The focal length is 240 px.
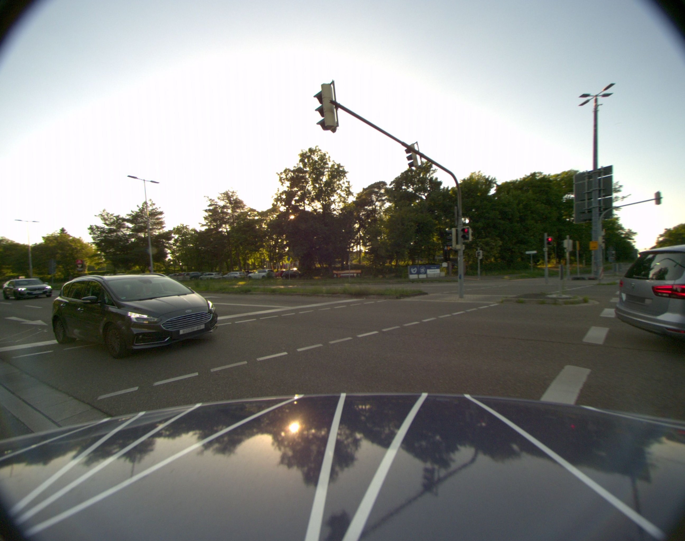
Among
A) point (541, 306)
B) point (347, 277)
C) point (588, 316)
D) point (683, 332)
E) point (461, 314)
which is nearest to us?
point (683, 332)

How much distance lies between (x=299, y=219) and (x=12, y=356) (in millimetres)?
26798

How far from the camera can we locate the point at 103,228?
41133 millimetres

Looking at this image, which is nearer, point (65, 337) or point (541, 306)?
point (65, 337)

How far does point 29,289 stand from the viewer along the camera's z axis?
19024 millimetres

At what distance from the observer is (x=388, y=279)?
1117 inches

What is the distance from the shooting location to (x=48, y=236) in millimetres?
62919

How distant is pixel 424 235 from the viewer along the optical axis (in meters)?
32.6

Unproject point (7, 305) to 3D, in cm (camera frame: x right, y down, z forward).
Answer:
(-2250, 218, 1606)

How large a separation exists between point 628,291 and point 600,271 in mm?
725

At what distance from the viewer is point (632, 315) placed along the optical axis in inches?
138

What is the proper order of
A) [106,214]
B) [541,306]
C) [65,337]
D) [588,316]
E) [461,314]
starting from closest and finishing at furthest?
[588,316], [65,337], [461,314], [541,306], [106,214]

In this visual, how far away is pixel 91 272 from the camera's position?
70122mm

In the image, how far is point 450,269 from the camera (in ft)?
127

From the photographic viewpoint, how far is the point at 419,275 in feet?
96.9

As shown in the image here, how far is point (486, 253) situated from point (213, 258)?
6401 cm

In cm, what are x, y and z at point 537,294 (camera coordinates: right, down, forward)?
(932, 103, 1159)

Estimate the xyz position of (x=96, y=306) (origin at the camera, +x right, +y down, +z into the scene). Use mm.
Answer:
(-5067, 679, 4926)

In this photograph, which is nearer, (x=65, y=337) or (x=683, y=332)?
(x=683, y=332)

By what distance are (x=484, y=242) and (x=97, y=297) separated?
1447 inches

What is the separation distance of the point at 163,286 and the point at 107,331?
1684 mm

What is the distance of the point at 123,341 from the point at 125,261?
49.7 metres

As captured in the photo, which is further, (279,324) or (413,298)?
(413,298)
